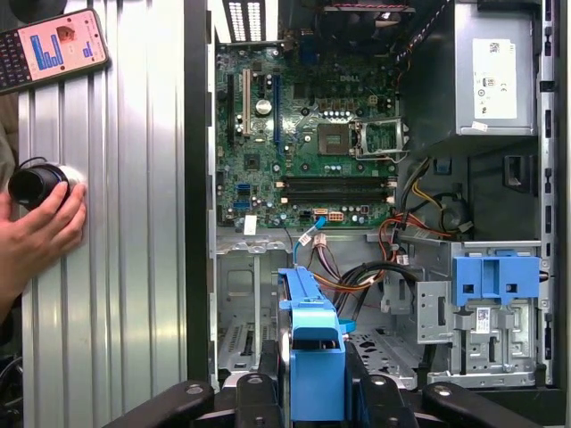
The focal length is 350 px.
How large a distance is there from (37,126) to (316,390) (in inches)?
20.88

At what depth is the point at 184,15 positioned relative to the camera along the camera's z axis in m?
0.314

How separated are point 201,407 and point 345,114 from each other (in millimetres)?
439

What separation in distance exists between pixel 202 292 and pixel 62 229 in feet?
0.842

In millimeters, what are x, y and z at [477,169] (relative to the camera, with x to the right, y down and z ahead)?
(261, -66, 475)

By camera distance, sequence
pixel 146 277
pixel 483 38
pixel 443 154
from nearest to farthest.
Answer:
pixel 483 38 → pixel 443 154 → pixel 146 277

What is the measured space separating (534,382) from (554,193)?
184mm

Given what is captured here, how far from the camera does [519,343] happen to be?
343 mm

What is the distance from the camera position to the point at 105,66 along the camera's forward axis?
0.478 m

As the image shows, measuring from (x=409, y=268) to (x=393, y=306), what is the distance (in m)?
0.067

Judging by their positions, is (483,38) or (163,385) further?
(163,385)

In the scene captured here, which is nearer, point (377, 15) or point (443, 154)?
point (377, 15)

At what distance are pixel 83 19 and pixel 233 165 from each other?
0.931 ft

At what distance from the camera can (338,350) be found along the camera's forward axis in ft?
0.424

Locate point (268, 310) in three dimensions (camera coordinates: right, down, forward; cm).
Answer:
(-2.4, 12.7, 48.9)

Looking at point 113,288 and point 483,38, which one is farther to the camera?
point 113,288

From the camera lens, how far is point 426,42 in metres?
0.403

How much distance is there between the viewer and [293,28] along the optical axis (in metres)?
0.432

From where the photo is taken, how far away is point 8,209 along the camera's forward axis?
0.435 meters

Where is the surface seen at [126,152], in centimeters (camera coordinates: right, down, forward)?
(-22.0, -9.1, 48.4)

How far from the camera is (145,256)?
486 millimetres

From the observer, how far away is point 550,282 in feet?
1.103

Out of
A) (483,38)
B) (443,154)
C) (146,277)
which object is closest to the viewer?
(483,38)
